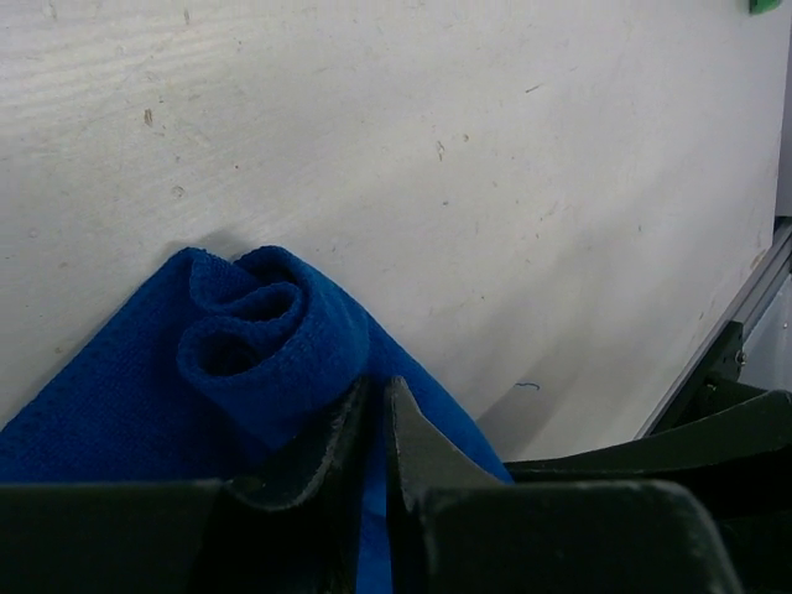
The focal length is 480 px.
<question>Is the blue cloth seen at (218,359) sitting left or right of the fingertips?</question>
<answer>Left.</answer>
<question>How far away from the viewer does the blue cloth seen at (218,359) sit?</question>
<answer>About 12.0cm.</answer>
